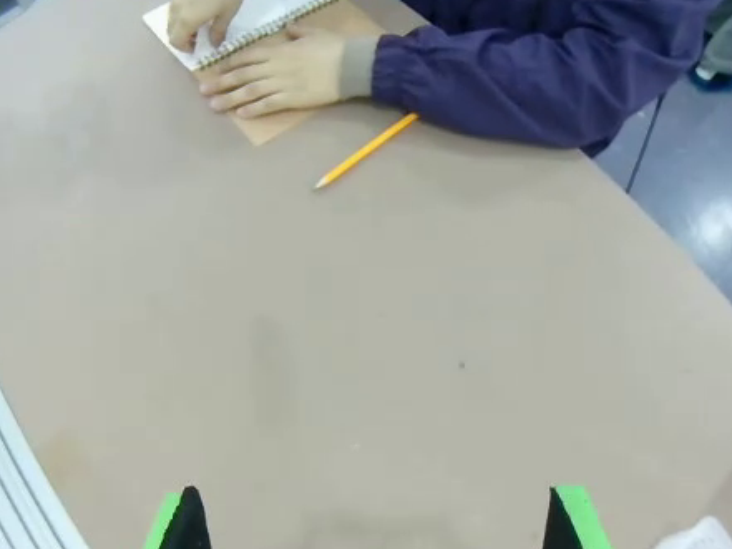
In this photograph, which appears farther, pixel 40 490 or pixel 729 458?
pixel 40 490

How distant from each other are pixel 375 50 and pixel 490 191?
17.8 centimetres

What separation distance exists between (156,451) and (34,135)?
1.313ft

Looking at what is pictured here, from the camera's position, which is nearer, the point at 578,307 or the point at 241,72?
the point at 578,307

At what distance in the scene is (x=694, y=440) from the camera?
0.466 m

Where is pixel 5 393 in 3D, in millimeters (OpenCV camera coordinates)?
(-335, 103, 483)

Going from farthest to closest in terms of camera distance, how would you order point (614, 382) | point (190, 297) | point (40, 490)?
point (40, 490) → point (190, 297) → point (614, 382)

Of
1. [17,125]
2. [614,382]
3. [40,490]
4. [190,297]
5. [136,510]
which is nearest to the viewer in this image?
[136,510]

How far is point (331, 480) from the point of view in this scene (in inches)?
17.90

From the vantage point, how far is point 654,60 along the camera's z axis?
1.713 feet

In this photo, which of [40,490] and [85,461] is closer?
[85,461]

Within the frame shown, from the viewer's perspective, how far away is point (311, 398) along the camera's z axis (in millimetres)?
484

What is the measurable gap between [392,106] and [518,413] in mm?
335

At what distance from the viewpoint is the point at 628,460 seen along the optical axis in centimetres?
46.0

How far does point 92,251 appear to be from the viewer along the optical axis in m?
0.544

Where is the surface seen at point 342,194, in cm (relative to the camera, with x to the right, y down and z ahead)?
(-2.2, -7.6, 56.8)

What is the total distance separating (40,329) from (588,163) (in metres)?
0.564

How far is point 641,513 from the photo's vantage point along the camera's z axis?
439 mm

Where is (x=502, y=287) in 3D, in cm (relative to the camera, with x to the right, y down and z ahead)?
(12.1, 1.1, 52.7)

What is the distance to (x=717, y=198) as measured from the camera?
5.440ft

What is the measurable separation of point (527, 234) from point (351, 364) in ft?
0.673

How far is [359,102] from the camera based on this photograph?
0.618 meters

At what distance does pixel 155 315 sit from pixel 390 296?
210 mm
